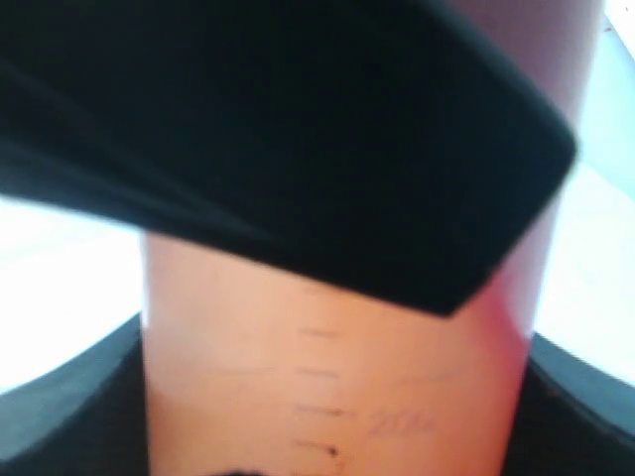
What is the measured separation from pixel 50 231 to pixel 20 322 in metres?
0.091

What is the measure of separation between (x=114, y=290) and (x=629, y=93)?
477 mm

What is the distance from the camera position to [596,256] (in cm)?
38.2

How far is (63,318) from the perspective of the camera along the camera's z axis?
46.7cm

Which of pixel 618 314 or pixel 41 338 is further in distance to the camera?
pixel 41 338

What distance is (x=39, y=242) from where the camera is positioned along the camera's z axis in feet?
1.585

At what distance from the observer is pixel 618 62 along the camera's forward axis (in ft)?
1.312

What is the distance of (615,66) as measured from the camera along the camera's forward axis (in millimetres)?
400

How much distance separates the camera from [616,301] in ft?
1.223

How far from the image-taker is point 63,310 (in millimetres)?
468

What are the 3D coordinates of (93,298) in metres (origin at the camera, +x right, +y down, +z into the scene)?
(-0.210, 0.078, 0.465)

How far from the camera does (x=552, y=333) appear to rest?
37.9 cm

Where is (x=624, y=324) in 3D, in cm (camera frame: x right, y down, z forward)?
(23.1, 8.1, 36.9)

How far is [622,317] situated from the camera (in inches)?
14.57

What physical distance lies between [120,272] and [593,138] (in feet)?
1.416

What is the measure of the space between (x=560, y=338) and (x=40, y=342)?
17.94 inches

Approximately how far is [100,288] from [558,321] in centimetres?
40.0

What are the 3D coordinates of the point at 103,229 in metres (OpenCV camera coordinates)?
(-0.207, 0.013, 0.480)

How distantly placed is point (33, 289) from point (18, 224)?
0.219 ft
